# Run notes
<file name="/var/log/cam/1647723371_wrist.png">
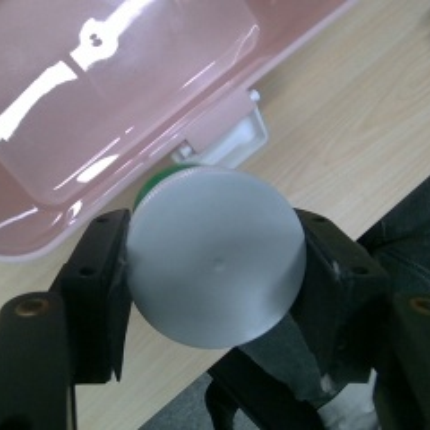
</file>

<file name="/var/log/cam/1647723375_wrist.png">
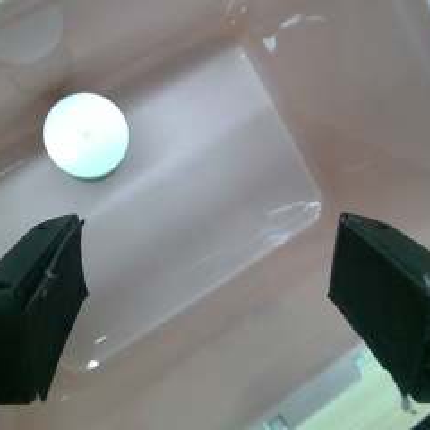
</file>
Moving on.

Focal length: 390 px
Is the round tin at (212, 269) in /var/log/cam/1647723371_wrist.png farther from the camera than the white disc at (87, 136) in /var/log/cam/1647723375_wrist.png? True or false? false
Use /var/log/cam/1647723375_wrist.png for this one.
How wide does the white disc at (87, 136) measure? 0.04 metres
